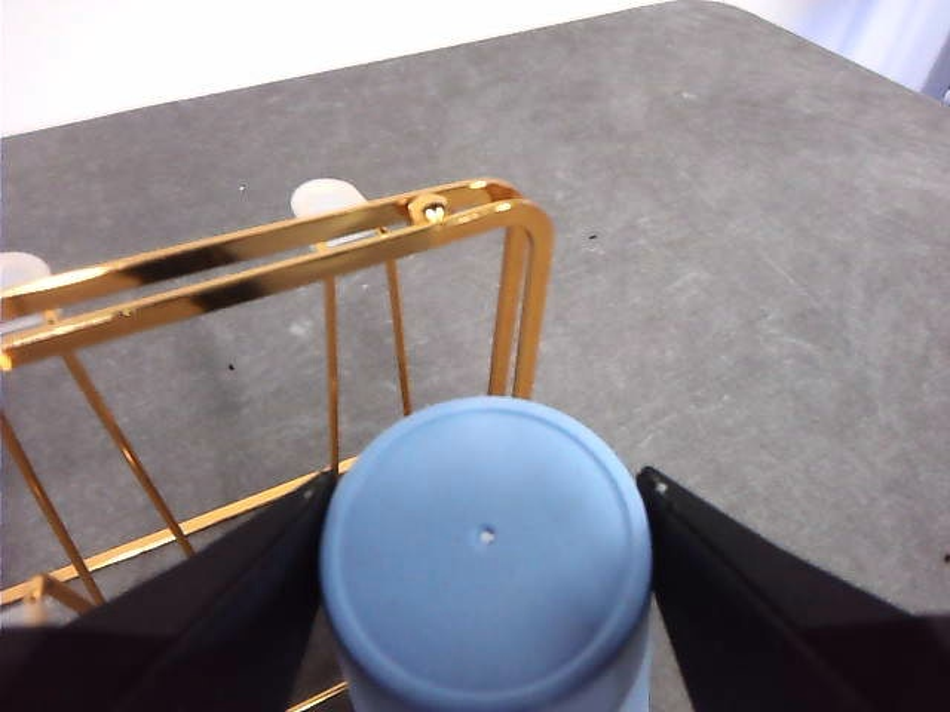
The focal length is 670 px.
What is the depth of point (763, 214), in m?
0.45
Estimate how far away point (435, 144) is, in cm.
49.0
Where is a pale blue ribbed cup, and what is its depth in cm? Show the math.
Position in the image: (486, 548)
Opposite edges: (321, 554), (649, 554)
Apparent span = 649 - 321 = 328 px
Real span: about 5.1 cm
Distance = focal length * real span / apparent span = 670 * 5.1 / 328 = 10.4 cm
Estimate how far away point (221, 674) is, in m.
0.09
